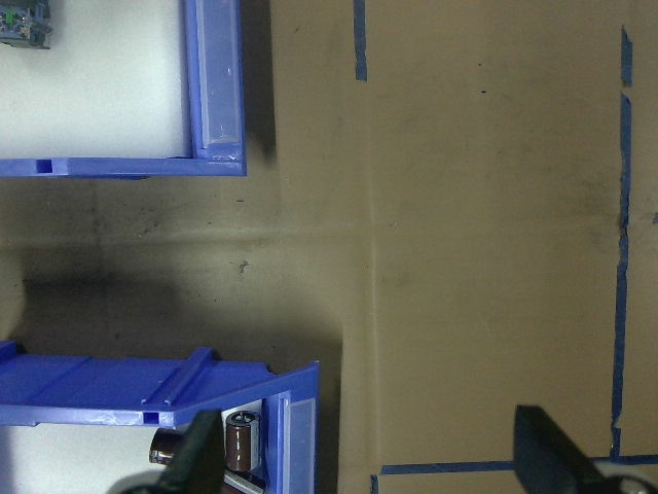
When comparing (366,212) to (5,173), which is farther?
(366,212)

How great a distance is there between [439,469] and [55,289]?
0.408 m

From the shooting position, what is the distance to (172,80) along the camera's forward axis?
41.4 centimetres

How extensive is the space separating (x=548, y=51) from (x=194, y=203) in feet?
1.127

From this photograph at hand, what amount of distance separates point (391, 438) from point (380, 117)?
0.305 meters

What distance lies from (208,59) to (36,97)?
187 mm

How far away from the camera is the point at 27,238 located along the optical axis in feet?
1.452

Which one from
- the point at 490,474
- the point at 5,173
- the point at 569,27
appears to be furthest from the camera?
the point at 490,474

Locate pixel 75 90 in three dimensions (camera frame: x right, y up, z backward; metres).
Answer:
(-0.226, 0.137, -0.416)

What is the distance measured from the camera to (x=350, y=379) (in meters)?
0.455

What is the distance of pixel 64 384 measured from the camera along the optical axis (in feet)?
1.224

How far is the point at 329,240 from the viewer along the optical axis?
17.30 inches

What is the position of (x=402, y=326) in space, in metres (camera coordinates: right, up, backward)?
(0.065, -0.076, -0.448)

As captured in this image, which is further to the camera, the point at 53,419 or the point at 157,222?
the point at 157,222

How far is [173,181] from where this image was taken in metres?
0.435

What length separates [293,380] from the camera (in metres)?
0.379

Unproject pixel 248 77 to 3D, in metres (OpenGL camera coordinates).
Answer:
(-0.075, 0.150, -0.422)

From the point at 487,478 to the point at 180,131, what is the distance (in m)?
0.439

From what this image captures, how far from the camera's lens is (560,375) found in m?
0.453

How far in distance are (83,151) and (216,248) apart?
144mm

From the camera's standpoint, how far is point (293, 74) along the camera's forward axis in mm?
422

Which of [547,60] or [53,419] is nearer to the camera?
[53,419]

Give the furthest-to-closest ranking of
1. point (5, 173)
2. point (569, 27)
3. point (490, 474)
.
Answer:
point (490, 474)
point (569, 27)
point (5, 173)
